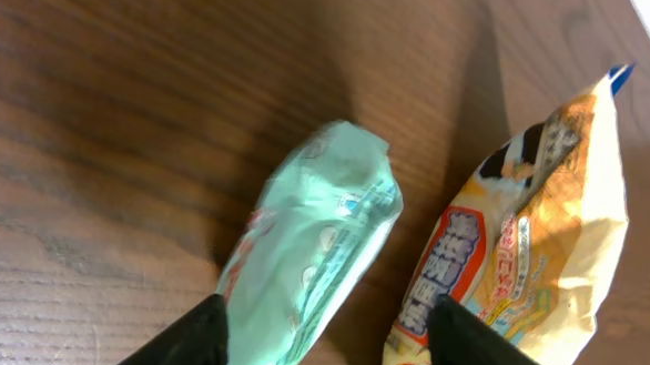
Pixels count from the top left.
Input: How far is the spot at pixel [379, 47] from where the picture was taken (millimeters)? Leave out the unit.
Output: 195
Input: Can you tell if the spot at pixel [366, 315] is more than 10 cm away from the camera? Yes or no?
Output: Yes.
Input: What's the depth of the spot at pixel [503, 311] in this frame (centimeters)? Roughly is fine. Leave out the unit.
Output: 16
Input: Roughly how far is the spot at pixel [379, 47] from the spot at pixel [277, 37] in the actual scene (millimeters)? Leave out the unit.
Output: 61
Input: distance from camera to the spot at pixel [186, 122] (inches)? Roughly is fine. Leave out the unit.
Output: 6
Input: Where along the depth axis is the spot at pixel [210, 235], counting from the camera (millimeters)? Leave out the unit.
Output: 155
